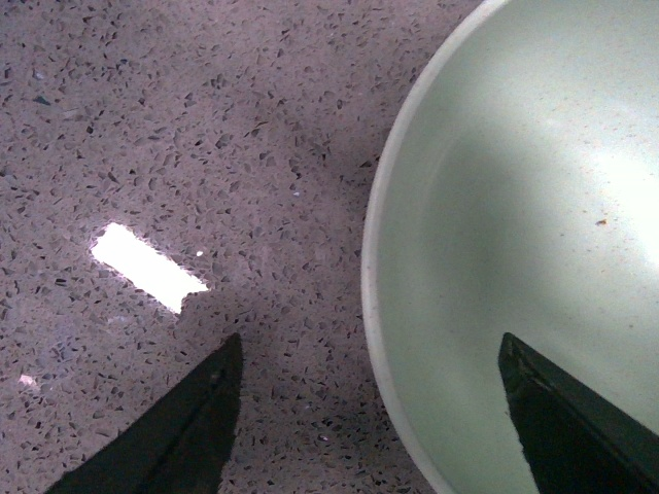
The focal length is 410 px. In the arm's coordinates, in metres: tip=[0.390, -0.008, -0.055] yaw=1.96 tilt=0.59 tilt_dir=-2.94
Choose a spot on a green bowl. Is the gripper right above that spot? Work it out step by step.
Green bowl: at (513, 216)
Where the gripper would land: (361, 343)
Gap right in the image ≈ 0.051 m
Gap up in the image ≈ 0.035 m
Image right, in the arm's axes = (cos(yaw), sin(yaw)) = (cos(1.96), sin(1.96)) = (-0.379, 0.925)
Image up, in the arm's axes = (-sin(yaw), cos(yaw)) = (-0.925, -0.379)
Move = gap right × image right + gap up × image up = 0.051 × (-0.379, 0.925) + 0.035 × (-0.925, -0.379) = (-0.052, 0.034) m
New position = tip + move = (0.390, -0.008) + (-0.052, 0.034) = (0.338, 0.026) m
Distance to move = √((-0.052)² + 0.034²) = 0.062 m
Lined up (within 0.02 m)? 0.062 ≥ 0.02, so no
